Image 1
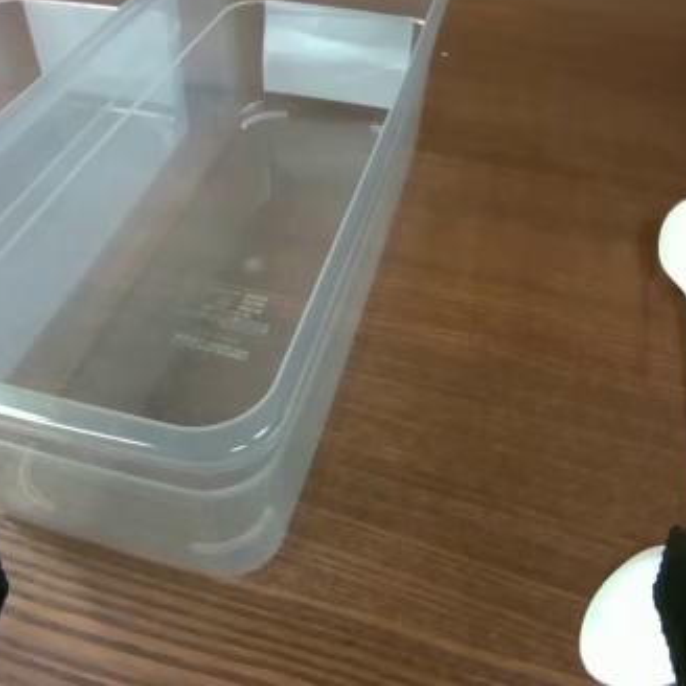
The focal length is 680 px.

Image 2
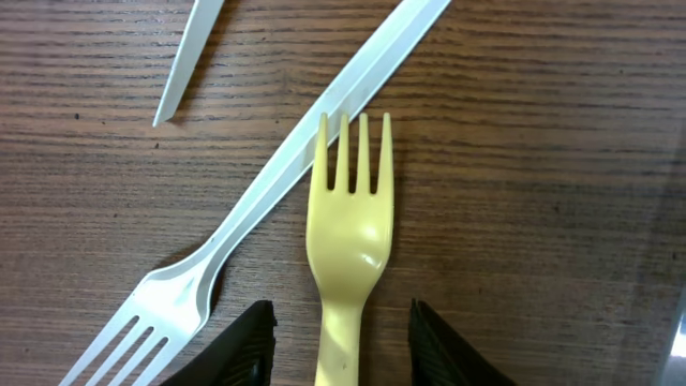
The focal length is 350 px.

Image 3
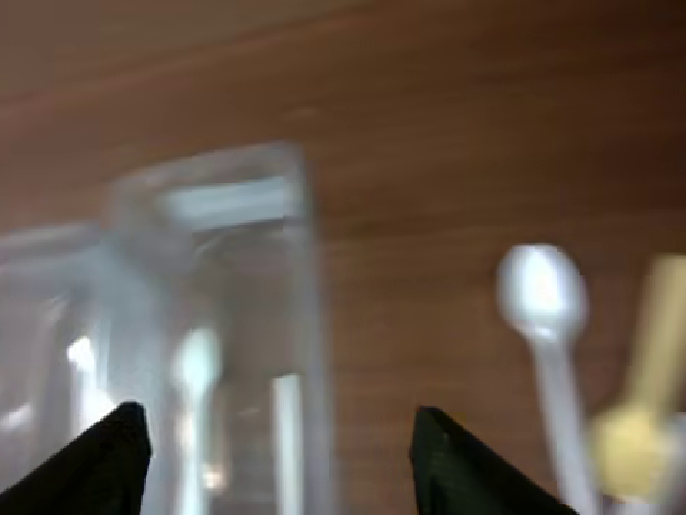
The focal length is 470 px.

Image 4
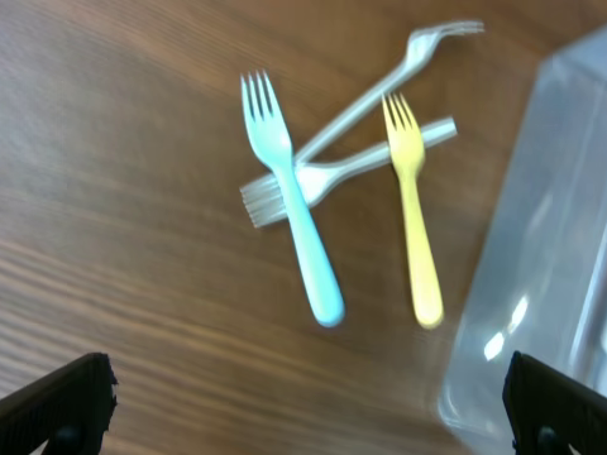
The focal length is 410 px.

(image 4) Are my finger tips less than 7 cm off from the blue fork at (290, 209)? no
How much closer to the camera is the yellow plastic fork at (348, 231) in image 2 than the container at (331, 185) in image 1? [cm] 28 cm
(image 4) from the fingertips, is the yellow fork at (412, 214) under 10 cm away no
